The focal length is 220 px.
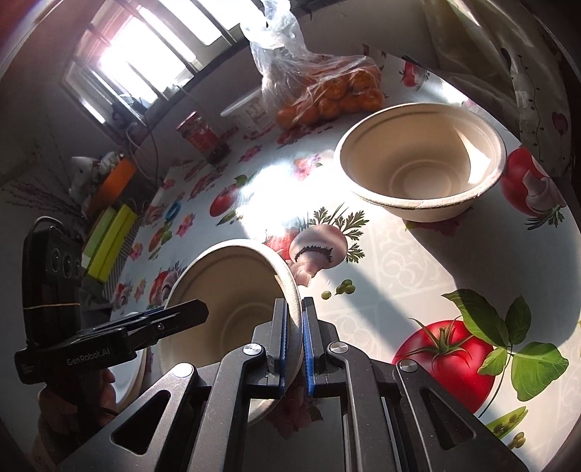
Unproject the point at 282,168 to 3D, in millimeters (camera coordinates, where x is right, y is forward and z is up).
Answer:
(-11, 300, 110)

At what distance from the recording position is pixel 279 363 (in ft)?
0.235

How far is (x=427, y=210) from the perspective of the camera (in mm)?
99

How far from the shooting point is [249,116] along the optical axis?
40.0 cm

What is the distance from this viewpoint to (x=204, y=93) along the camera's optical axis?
490 millimetres

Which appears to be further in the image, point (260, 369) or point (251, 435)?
point (251, 435)

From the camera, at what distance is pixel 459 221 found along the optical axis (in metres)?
0.129

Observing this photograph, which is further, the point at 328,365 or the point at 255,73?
the point at 255,73

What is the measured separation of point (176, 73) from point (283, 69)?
0.425 m

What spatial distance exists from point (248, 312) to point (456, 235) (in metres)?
0.172

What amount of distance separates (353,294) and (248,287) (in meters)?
0.079

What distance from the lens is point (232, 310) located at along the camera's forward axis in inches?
7.12

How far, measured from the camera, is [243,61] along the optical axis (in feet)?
1.374

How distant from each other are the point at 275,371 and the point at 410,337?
0.297 feet

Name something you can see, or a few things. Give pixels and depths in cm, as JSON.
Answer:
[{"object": "beige paper bowl", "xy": [225, 291], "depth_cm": 17.7}]

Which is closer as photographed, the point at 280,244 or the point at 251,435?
the point at 251,435

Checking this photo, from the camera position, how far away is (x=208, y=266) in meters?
0.173

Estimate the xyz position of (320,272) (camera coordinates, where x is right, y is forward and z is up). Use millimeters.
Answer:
(24, 176, -21)
